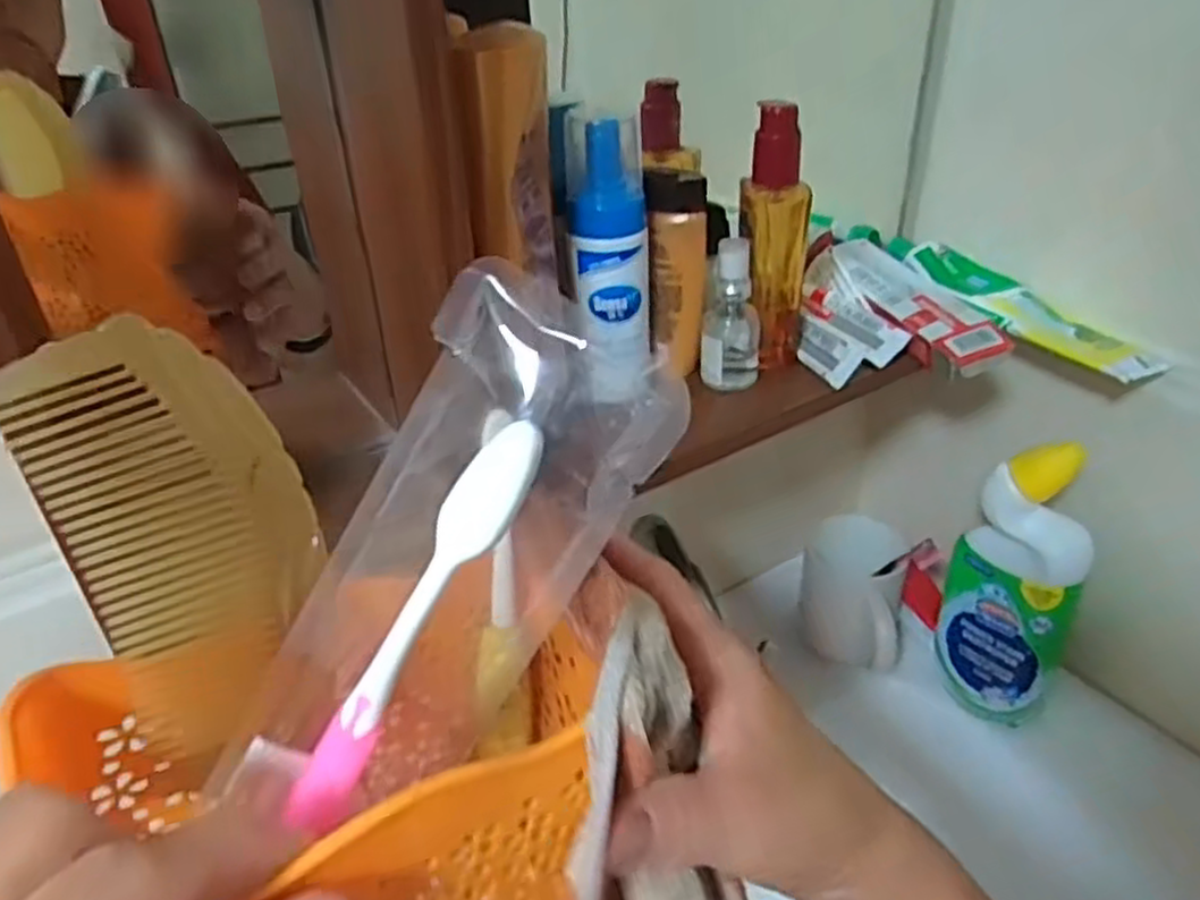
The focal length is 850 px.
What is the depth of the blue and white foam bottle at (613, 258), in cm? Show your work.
Edges: (602, 118), (615, 401)
True size ≈ 15.4 cm
Apparent size = √((615 − 602)² + (401 − 118)²) = 283 px
Depth = focal length × true size ÷ apparent size = 850 × 15.4 ÷ 283 = 46.3 cm
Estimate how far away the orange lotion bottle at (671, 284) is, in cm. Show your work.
Edges: (672, 168), (684, 377)
True size ≈ 12.1 cm
Apparent size = √((684 − 672)² + (377 − 168)²) = 209 px
Depth = focal length × true size ÷ apparent size = 850 × 12.1 ÷ 209 = 49.2 cm
